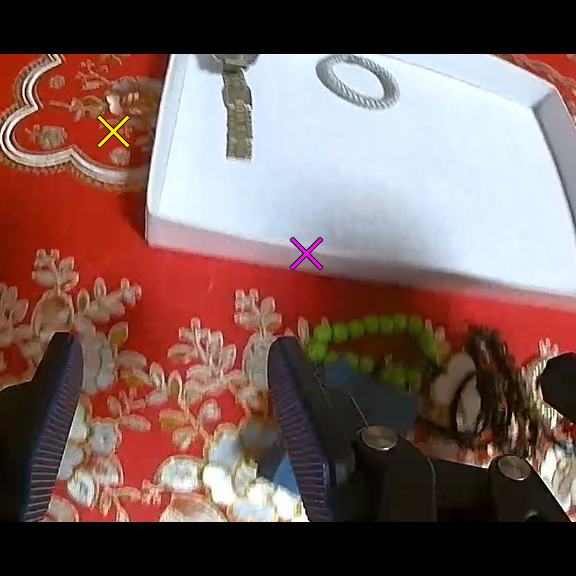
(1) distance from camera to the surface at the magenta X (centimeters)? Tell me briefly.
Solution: 23 cm from the camera.
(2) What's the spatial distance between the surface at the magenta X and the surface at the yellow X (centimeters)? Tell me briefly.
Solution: Roughly 14 cm.
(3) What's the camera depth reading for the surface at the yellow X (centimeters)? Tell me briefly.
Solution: 26 cm or so.
